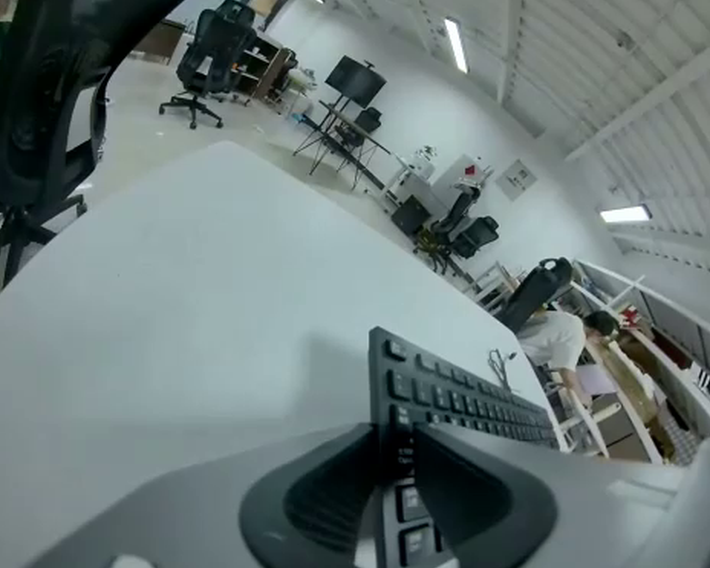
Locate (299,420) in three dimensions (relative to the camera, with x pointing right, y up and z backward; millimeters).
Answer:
(-35, -79, -122)

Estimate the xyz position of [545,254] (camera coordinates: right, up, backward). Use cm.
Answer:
(312.3, 57.4, -312.5)

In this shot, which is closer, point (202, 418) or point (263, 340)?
point (202, 418)

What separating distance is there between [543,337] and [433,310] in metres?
1.191

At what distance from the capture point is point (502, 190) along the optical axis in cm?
326.8

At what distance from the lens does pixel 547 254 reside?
3115 mm

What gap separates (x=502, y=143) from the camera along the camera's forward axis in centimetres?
313.9

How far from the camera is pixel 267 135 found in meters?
2.642

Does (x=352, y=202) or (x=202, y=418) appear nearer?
(x=202, y=418)

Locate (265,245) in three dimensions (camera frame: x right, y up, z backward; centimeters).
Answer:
(-7.9, 3.5, -20.3)

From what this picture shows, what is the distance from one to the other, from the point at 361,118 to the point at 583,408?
5110 mm

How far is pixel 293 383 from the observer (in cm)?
13.6

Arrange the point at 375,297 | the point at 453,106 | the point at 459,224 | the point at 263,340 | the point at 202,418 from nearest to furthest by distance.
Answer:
the point at 202,418 < the point at 263,340 < the point at 375,297 < the point at 459,224 < the point at 453,106

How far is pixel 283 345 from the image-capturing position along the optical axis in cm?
15.1

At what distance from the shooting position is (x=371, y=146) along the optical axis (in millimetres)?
4208

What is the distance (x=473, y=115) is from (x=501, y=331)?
4440 millimetres

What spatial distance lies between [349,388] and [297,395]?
0.133 ft

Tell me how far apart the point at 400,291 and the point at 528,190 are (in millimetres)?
4168

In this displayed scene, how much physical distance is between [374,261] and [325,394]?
0.199m

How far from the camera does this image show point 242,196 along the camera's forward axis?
8.94 inches

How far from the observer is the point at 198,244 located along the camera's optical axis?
0.525ft

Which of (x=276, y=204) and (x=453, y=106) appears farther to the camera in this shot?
(x=453, y=106)

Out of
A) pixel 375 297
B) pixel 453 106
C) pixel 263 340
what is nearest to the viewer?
pixel 263 340
